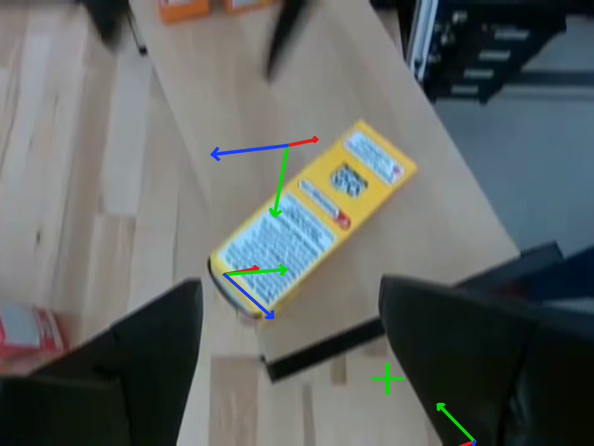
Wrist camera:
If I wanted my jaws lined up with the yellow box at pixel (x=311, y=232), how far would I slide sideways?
2.0 cm to the right.

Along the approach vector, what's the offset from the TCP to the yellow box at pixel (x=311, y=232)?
About 10.4 cm.

